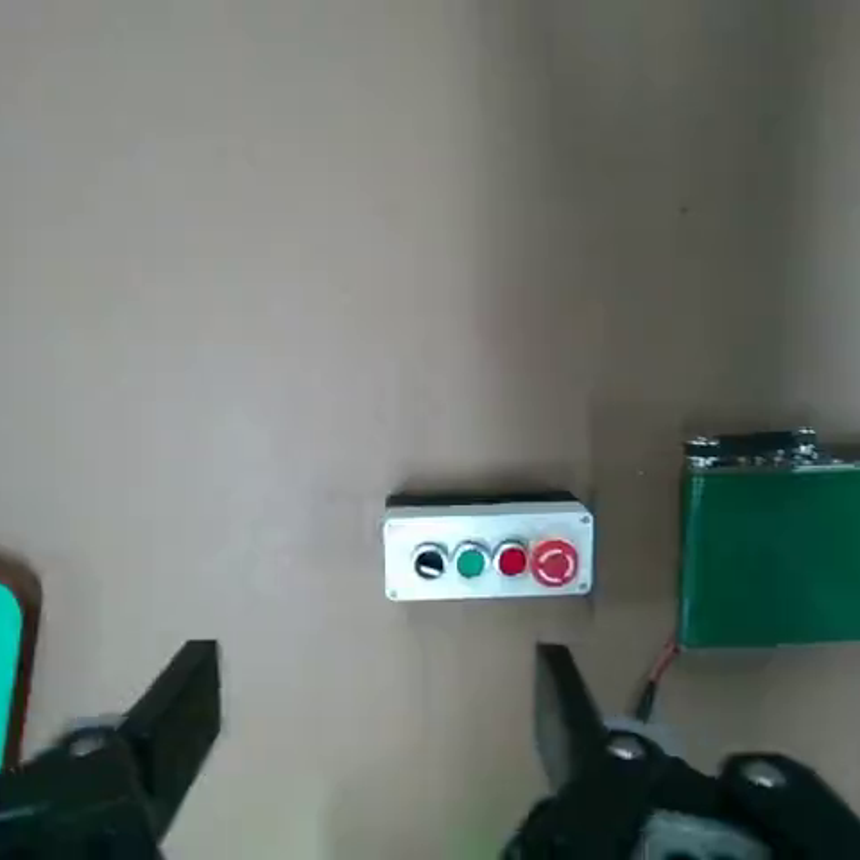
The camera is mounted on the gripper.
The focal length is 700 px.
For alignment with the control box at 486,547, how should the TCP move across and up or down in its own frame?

Right by 5.8 cm, down by 8.7 cm

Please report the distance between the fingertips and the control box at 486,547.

Approximately 41.4 cm

